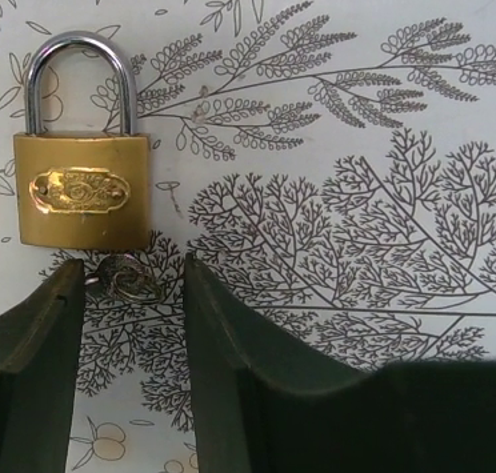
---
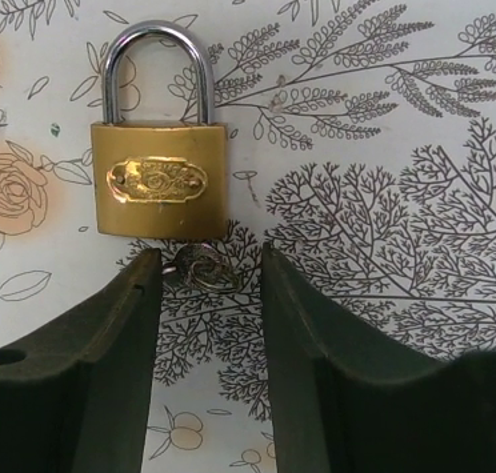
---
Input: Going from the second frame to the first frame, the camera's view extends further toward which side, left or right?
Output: right
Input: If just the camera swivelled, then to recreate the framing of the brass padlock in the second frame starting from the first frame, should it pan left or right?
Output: left
